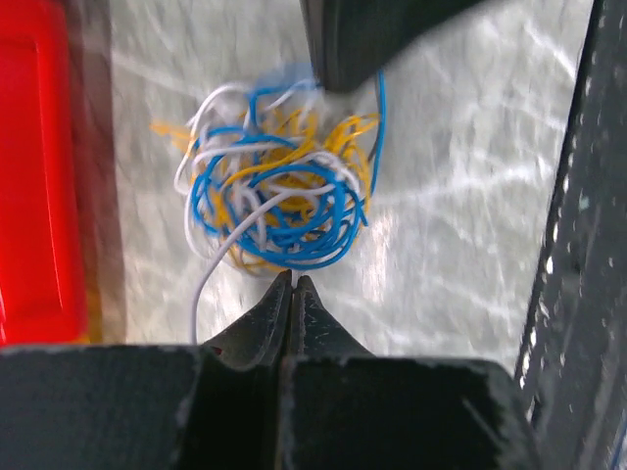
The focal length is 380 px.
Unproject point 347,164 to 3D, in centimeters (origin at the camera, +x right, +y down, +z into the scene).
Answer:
(1.4, -3.0, 15.9)

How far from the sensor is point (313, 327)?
0.091 metres

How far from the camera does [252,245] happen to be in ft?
0.506

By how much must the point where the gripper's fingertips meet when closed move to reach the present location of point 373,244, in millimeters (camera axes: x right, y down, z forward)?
(34, -15, 26)

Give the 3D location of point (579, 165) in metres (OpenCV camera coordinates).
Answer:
(0.120, -0.032, 0.170)

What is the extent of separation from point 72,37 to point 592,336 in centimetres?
27.1

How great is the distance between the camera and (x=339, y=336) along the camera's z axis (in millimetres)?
87

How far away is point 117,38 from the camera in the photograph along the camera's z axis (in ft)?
0.492

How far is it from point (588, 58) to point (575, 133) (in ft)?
0.100

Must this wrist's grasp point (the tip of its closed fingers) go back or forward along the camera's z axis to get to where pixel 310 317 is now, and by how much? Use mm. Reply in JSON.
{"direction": "back", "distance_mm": 51}

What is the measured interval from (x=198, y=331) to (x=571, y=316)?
0.182 meters

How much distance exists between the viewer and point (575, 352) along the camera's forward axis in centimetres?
19.2

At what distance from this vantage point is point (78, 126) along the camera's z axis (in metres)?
0.157

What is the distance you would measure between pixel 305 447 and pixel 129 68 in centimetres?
16.7

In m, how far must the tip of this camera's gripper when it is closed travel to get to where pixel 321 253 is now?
0.017

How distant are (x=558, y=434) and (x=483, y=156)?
0.515 ft

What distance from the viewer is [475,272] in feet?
0.593

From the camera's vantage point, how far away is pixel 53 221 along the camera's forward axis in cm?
13.2

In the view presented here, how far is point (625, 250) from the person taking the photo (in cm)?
18.0

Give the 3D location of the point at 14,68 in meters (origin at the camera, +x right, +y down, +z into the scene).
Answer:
(-0.091, -0.052, 0.116)

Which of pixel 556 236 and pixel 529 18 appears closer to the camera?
pixel 529 18

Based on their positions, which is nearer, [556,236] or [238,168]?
[238,168]

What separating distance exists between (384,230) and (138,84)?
0.120 meters

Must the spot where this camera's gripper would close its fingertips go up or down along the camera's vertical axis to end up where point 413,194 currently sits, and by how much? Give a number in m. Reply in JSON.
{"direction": "up", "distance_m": 0.037}
